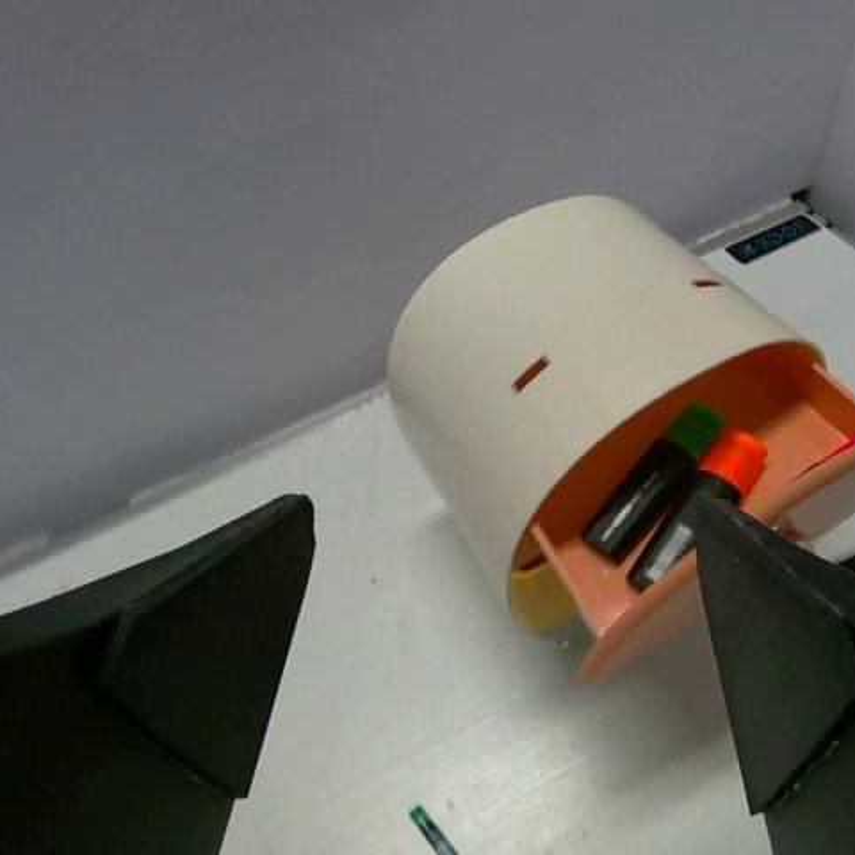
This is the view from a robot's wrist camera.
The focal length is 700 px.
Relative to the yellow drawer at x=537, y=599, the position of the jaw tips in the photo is higher.
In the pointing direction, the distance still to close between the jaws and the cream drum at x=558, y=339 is 0.185 m.
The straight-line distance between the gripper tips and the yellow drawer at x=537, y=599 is 0.257 m.
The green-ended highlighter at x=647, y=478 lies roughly 0.234 m from the fingertips.
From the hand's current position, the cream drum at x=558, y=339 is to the right.
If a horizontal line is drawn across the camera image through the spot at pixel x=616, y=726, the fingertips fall above it.
